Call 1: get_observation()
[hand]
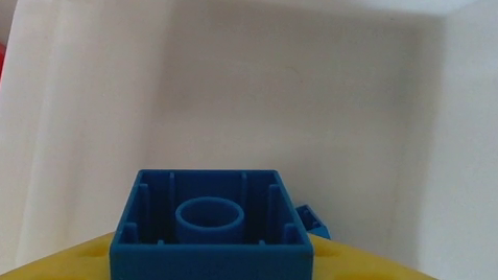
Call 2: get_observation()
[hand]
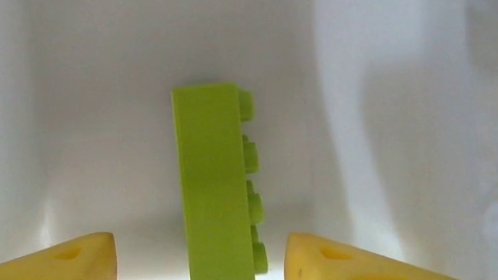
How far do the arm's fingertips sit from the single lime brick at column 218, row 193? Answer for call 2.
Measured from the fingertips, the single lime brick at column 218, row 193 is 2.9 centimeters away.
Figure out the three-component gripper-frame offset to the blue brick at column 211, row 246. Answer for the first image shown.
In the tool frame, the blue brick at column 211, row 246 is offset from the fingertips by 0.1 centimeters to the right, 2.4 centimeters up and 2.1 centimeters back.
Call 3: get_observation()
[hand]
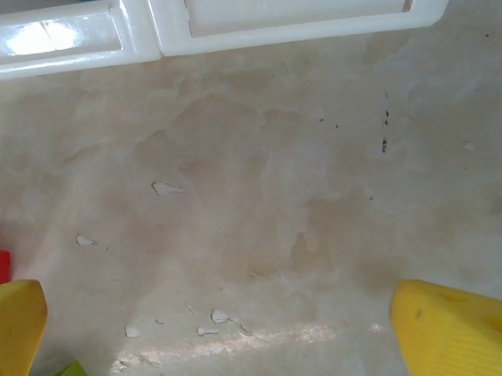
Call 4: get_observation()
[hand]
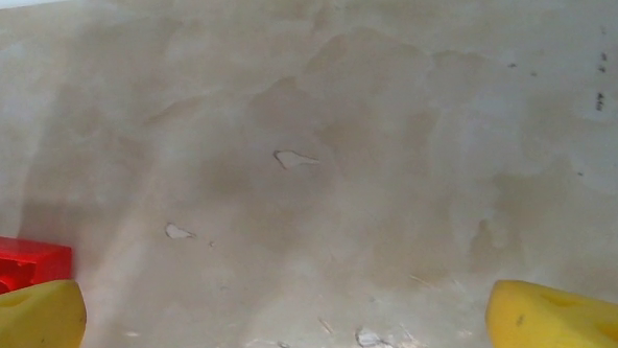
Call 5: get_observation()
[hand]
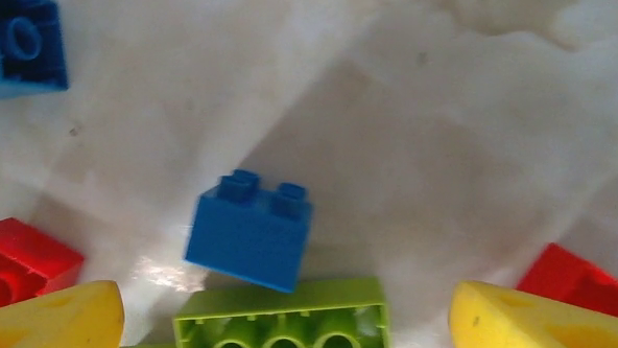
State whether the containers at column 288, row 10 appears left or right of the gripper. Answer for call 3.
The containers at column 288, row 10 is positioned to the gripper's right.
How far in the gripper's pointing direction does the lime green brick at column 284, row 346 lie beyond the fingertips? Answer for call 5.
Moving straight along its axis, the tool tip reaches the level of the lime green brick at column 284, row 346 after 2.1 centimeters.
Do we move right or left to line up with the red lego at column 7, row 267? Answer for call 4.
The red lego at column 7, row 267 lies to the gripper's left.
